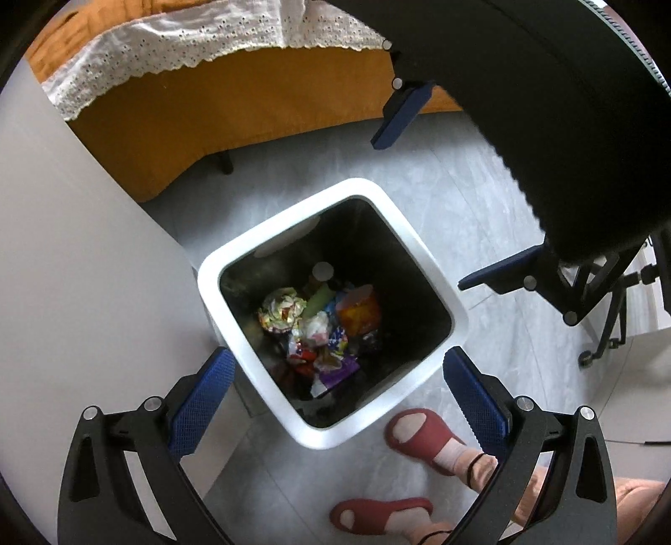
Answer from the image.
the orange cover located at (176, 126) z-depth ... 29.2 cm
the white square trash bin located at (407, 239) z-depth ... 25.2 cm
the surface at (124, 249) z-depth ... 19.4 cm
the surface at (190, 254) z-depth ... 51.1 cm
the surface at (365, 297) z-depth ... 39.6 cm
